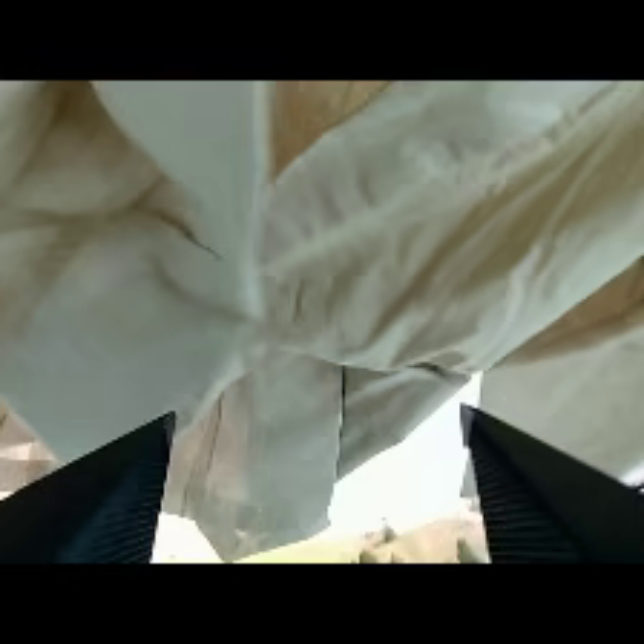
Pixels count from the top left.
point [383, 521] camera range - 510 mm
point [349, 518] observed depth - 502 mm
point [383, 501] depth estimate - 513 mm
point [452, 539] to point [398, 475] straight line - 63 mm
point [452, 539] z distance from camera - 517 mm
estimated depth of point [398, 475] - 518 mm
